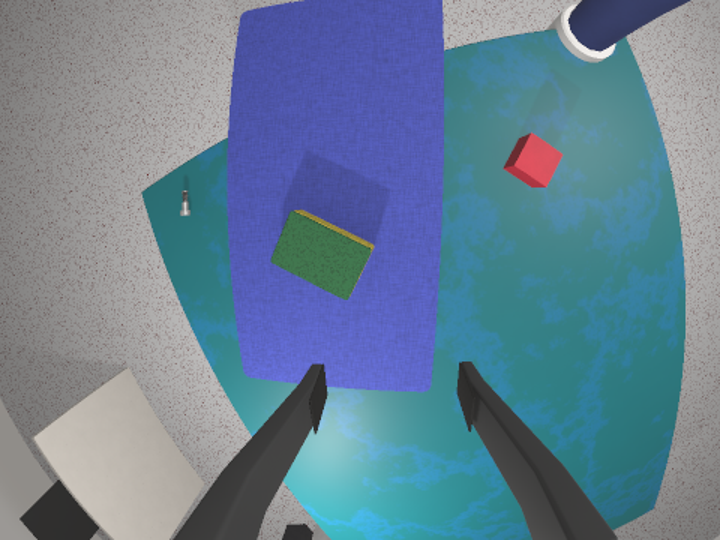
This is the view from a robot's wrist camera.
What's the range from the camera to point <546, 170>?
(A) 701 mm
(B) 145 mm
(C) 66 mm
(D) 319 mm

(D) 319 mm

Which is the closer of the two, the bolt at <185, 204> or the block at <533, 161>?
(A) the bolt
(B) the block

(B) the block

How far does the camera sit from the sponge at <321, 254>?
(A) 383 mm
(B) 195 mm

(A) 383 mm

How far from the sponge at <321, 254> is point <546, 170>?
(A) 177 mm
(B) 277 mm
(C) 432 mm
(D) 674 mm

(B) 277 mm

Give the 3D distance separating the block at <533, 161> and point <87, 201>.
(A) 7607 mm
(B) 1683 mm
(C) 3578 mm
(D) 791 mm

(B) 1683 mm

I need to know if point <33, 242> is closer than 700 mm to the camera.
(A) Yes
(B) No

(B) No

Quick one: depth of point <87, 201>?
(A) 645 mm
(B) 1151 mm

(B) 1151 mm

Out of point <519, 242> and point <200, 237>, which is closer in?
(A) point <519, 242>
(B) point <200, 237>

(A) point <519, 242>

